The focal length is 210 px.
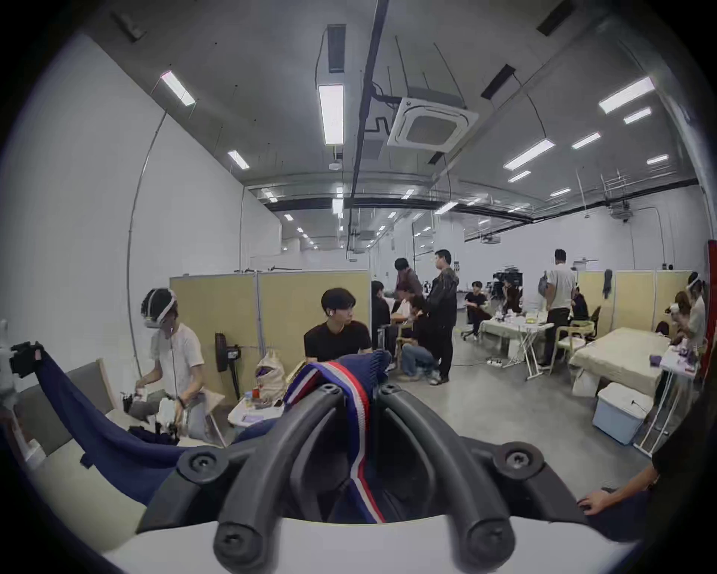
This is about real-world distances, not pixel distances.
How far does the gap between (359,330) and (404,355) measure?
1327 millimetres

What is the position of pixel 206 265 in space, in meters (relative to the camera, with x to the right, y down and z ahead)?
(-2.003, -0.284, 2.341)

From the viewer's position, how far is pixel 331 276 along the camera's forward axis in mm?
1783

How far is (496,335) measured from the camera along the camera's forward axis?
3279mm

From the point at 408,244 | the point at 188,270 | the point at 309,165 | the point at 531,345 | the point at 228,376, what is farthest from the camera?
the point at 408,244

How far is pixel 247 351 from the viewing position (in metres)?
1.73

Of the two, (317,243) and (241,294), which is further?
(317,243)

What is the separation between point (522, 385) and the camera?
6.430 feet

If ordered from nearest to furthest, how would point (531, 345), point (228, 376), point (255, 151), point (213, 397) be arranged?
point (213, 397)
point (228, 376)
point (531, 345)
point (255, 151)

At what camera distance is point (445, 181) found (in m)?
6.67

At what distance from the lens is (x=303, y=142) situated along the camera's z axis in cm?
501.9

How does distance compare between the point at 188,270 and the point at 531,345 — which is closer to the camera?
the point at 188,270

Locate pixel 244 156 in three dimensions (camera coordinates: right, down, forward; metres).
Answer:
(-3.556, -4.085, 5.223)

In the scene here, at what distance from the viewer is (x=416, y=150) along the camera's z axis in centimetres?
571.6

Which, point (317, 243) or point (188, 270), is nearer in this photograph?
point (188, 270)

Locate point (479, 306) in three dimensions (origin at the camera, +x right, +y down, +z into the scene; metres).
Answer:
(2.453, 0.397, 3.863)

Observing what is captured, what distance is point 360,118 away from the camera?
8.184ft

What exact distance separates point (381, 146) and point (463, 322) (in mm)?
5813

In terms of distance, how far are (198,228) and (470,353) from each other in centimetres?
457.8

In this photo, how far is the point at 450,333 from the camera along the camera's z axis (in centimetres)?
249.3

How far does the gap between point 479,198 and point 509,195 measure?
1725 millimetres

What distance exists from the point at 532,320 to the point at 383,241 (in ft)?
18.80

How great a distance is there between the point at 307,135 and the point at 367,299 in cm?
533.9
